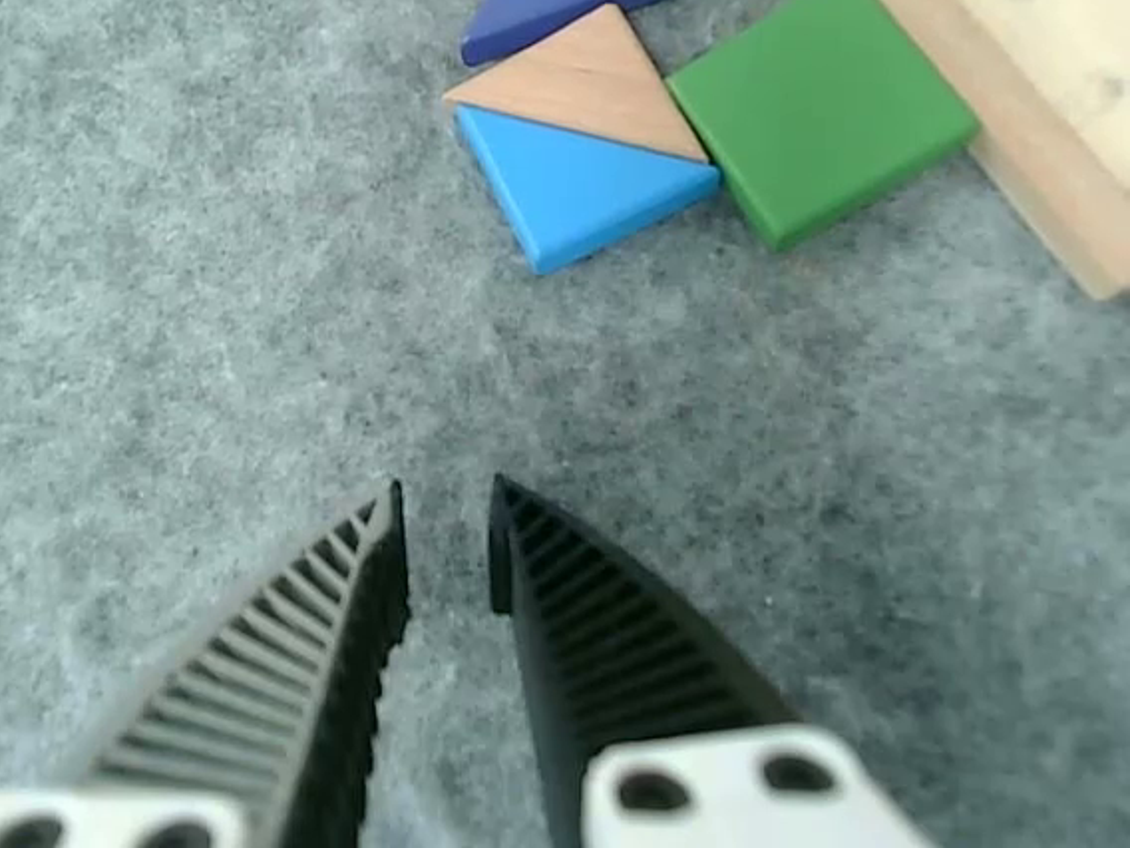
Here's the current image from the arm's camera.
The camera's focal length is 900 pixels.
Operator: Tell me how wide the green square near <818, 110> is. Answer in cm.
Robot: Maybe 3.6 centimeters.
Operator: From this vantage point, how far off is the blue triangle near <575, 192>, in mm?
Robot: The depth is 150 millimeters.
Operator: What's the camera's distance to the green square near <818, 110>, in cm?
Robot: Somewhere near 14.5 centimeters.
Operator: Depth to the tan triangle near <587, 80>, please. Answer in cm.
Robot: Roughly 15.4 centimeters from the viewpoint.
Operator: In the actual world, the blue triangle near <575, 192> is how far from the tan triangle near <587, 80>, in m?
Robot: About 0.020 meters apart.
